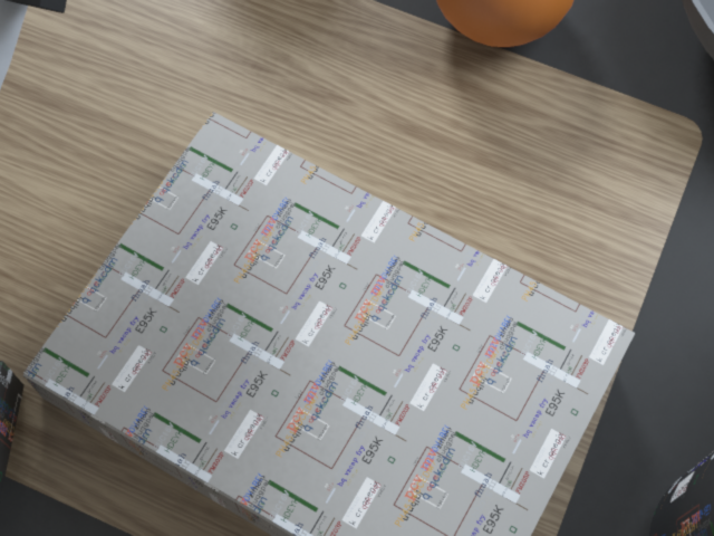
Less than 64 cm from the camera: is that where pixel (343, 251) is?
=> yes
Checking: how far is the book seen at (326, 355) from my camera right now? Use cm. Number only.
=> 48.7
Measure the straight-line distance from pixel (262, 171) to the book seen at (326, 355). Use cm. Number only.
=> 9.2
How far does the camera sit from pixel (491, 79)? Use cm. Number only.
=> 58.1
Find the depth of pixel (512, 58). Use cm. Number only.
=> 58.6
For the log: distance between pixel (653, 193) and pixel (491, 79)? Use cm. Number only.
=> 9.9
